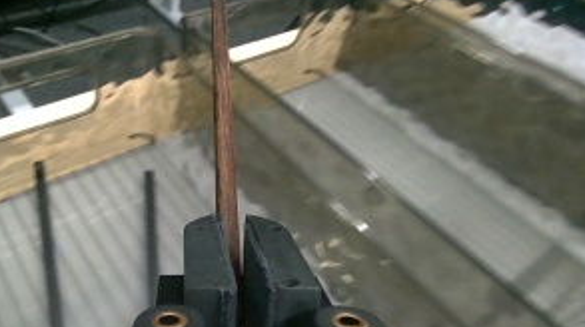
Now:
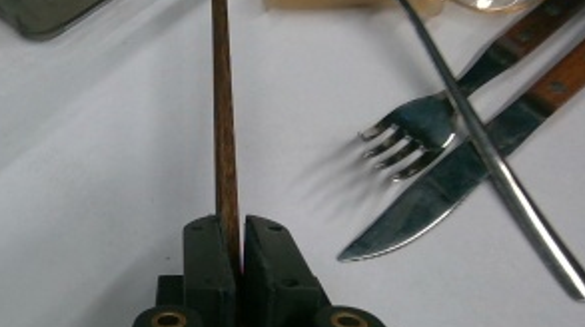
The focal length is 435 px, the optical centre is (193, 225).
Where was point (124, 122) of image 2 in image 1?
out of view
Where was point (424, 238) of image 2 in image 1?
out of view
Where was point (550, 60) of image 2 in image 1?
out of view
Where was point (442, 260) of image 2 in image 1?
out of view
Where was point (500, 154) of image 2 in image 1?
out of view
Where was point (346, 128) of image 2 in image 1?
out of view
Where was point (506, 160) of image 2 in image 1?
out of view
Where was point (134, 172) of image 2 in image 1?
out of view
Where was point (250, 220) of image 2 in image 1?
on the gripper
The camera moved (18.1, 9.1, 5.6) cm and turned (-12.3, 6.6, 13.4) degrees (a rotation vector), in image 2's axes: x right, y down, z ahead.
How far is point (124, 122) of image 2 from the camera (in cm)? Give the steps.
Match in image 1: out of view, so can't triangulate
Depth: about 15.8 cm
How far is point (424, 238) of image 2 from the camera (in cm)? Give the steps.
Match in image 1: out of view, so can't triangulate
Depth: about 14.6 cm
